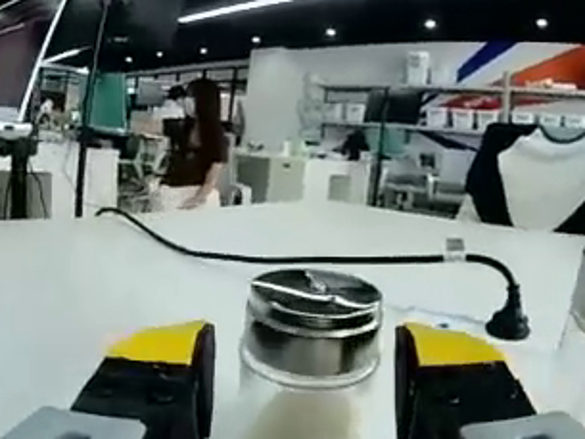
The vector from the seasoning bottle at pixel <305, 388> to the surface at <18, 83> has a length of 59.1 centimetres.
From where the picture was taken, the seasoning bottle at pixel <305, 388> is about 11.2 centimetres away.
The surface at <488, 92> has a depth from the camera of 429.7 centimetres.
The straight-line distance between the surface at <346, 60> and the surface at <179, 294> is 555.6 centimetres.
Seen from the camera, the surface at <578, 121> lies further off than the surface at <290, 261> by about 323.6 centimetres.
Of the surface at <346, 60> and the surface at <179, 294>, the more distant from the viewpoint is the surface at <346, 60>.
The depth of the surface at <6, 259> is 31.5 centimetres.
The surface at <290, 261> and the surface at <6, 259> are 27.4 centimetres apart.
